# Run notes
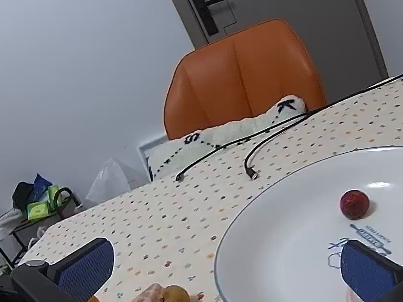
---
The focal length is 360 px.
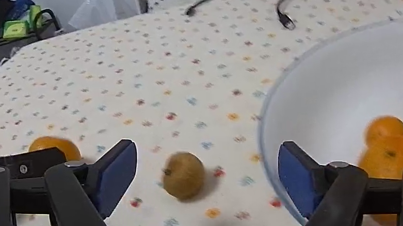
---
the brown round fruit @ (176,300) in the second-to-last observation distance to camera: 10.8 inches
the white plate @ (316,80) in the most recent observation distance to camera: 9.1 inches
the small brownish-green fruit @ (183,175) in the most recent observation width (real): 1.1 inches
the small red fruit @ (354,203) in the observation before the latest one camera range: 11.2 inches
